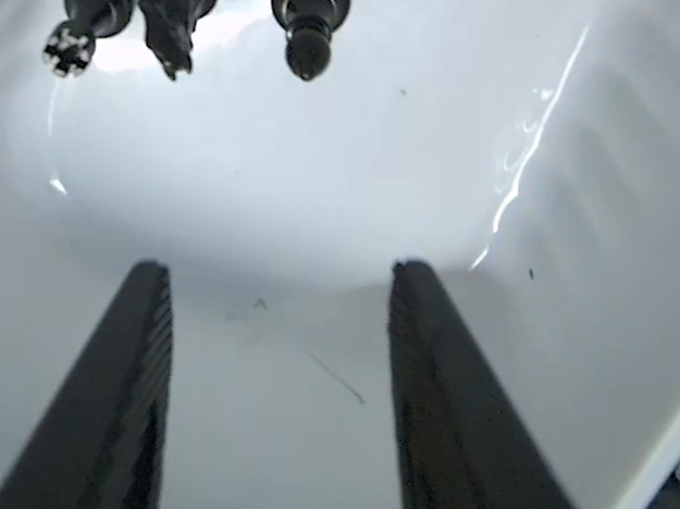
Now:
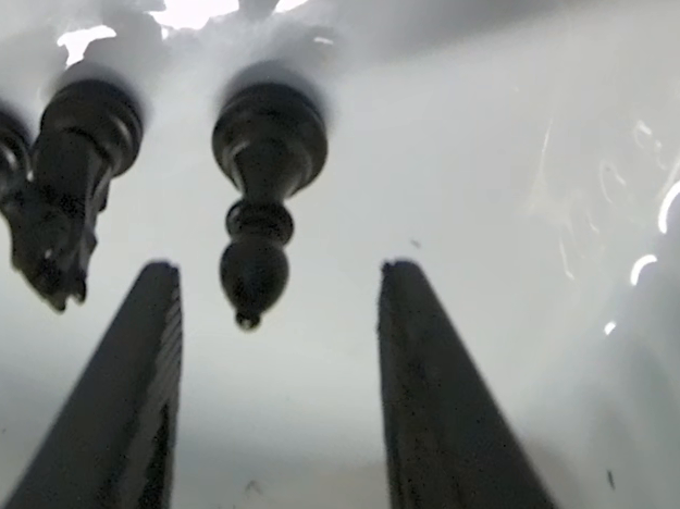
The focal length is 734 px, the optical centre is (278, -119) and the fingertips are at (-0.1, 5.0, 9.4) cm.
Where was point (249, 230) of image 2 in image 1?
[304, 29]
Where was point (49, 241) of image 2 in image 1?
[172, 30]
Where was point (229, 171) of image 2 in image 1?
[281, 12]
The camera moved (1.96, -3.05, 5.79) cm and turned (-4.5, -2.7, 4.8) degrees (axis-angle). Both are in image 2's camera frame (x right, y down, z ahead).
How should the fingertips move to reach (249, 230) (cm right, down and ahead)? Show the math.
Same point in image 1: (304, 29)
Lens distortion: small
Without the rotation = (304, 29) rotated by (4.5, 2.7, -4.8) degrees = (348, -34)
Parallax in y = -34 − 230 = -264 px
Pixels from centre = -34 − (-119) = 85 px
Depth = (focal length × move down − pixels from centre × move ahead) ÷ parallax = (734 × (-3.05) − 85 × 5.79) ÷ (-264) = (-2238.7 − 492.15) ÷ (-264) = -2730.85 ÷ (-264) = 10.3 cm
Right of the camera ≈ -0.4 cm
Down from the camera ≈ 4.6 cm
Offset = (right, down, depth) − fingertips = (-0.4, 4.6, 10.3) − (-0.1, 5.0, 9.4) = (-0.3, -0.4, 0.9) cm
Is that point where the fingertips would close? maybe
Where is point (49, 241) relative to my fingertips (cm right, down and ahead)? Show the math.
Same point in image 1: (172, 30)
Lens distortion: small
Without the rotation = (172, 30) rotated by (4.5, 2.7, -4.8) degrees = (218, -23)
Parallax in y = -23 − 241 = -264 px
Pixels from centre = -23 − (-119) = 96 px
Depth = (focal length × move down − pixels from centre × move ahead) ÷ parallax = (734 × (-3.05) − 96 × 5.79) ÷ (-264) = (-2238.7 − 555.84) ÷ (-264) = -2794.54 ÷ (-264) = 10.6 cm
Right of the camera ≈ -3.3 cm
Down from the camera ≈ 4.9 cm
Offset = (right, down, depth) − fingertips = (-3.3, 4.9, 10.6) − (-0.1, 5.0, 9.4) = (-3.2, -0.1, 1.2) cm
Is that point where the fingertips would close? maybe
